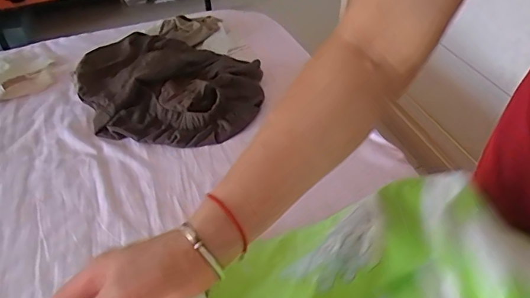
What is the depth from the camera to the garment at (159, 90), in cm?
83.4
